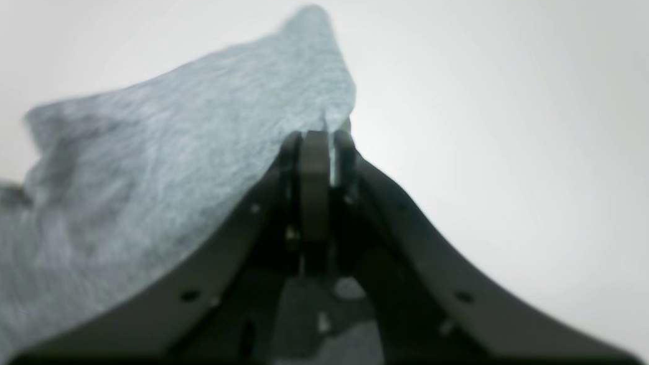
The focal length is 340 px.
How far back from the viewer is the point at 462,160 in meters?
0.174

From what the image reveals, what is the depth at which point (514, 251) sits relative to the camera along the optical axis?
17.1 cm

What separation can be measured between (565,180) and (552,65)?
0.062 metres

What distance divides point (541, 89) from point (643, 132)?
0.061 meters

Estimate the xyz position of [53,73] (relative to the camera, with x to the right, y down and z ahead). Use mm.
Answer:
(-132, -53, 174)

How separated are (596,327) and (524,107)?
4.74 inches

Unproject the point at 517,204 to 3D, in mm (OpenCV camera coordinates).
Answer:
(101, 11, 173)

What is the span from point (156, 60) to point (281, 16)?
0.215ft

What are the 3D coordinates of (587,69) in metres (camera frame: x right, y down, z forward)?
(0.142, -0.061, 0.173)

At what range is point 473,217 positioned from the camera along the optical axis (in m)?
0.173

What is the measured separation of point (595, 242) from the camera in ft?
0.558

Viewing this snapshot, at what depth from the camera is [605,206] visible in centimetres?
17.1

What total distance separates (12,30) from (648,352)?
36.3 centimetres

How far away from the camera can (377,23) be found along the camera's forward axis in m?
0.173

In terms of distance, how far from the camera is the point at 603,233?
0.170 meters

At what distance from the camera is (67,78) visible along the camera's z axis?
0.569ft

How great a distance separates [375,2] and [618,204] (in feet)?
0.549

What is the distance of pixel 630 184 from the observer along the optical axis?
6.72 inches
